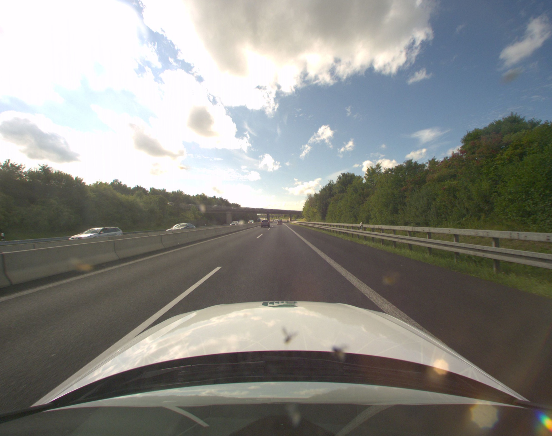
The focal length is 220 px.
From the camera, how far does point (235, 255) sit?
9.85 m

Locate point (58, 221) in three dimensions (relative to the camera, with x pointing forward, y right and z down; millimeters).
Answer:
(26894, -26837, 463)

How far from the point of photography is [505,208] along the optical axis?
344 inches

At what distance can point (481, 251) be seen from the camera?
19.8ft

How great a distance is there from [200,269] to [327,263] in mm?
4219

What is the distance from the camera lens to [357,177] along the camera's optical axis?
3716cm

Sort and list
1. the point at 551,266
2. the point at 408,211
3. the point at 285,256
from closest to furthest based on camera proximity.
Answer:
the point at 551,266
the point at 285,256
the point at 408,211

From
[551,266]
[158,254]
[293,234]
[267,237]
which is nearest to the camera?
[551,266]

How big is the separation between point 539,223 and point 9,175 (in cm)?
4770

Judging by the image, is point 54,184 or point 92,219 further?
point 92,219

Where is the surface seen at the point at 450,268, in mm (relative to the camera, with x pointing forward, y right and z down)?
(6610, 5329, 1539)

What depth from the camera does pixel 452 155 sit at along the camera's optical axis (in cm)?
1154

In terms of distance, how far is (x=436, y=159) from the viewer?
17.5 m

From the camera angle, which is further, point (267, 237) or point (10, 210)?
point (10, 210)

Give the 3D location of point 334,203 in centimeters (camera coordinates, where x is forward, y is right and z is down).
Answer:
(3828, 1037, -254)

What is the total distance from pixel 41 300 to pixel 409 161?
20194 mm

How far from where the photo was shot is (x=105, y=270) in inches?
278

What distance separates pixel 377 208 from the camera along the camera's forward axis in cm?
1985

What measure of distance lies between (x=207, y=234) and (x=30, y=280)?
47.5 ft

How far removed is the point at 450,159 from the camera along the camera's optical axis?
459 inches

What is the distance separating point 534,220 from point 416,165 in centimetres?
1140

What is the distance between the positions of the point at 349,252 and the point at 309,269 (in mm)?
3885
